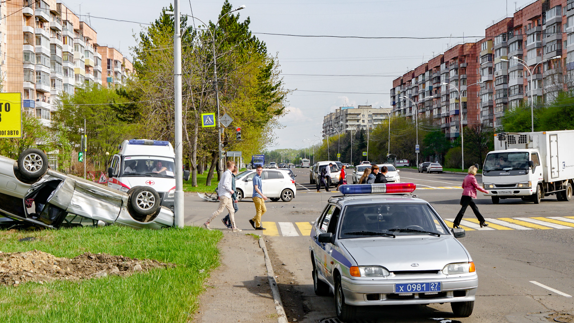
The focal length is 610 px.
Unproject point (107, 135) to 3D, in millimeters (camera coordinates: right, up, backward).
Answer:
(-20621, 2961, -68664)

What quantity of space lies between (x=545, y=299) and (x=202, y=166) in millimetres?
65677

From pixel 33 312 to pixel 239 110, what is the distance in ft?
120

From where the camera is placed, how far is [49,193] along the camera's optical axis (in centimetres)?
1429

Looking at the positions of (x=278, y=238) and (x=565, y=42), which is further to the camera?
(x=565, y=42)

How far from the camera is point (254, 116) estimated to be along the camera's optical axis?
1784 inches

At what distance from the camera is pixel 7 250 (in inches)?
427

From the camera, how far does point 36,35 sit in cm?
7666

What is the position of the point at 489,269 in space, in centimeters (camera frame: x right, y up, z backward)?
(355, -189, -1079)

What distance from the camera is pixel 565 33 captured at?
2955 inches

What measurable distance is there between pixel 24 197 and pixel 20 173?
56 cm

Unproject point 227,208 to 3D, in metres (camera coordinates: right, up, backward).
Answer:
(-1.60, -1.28, -16.31)

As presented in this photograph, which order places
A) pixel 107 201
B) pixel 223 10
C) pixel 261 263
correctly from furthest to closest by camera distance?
pixel 223 10, pixel 107 201, pixel 261 263

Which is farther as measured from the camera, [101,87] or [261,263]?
[101,87]

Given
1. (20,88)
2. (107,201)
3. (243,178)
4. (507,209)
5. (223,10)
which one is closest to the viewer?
(107,201)

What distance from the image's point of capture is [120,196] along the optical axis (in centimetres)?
1456

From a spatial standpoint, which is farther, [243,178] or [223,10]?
[223,10]

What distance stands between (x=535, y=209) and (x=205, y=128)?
27.0 meters

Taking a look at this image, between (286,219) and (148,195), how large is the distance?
264 inches

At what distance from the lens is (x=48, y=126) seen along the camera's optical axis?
72.8 m

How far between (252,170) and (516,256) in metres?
18.4

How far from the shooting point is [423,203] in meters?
8.26

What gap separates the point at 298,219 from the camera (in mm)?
20797
